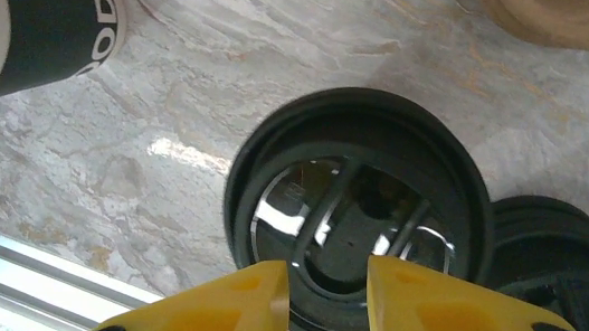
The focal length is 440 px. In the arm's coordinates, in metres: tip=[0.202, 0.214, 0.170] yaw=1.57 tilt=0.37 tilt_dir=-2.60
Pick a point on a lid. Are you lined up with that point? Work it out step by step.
Lid: pixel (352, 175)
Going straight down, the gripper lands at: (350, 221)
Error right in the image ~ 0.001 m
Error up in the image ~ 0.014 m
Image right, in the arm's axes = (cos(yaw), sin(yaw)) = (cos(1.57), sin(1.57)) = (0.001, 1.000)
Image up, in the arm's axes = (-sin(yaw), cos(yaw)) = (-1.000, 0.001)
Move = error right * image right + error up * image up = 0.001 * (0.001, 1.000) + 0.014 * (-1.000, 0.001) = (-0.014, 0.001) m
Goal = tip + move = (0.202, 0.214) + (-0.014, 0.001) = (0.188, 0.215) m
Length of the move = sqrt((-0.014)**2 + 0.001**2) = 0.014 m
Lined up (within 0.02 m)? 0.014 < 0.02, so yes
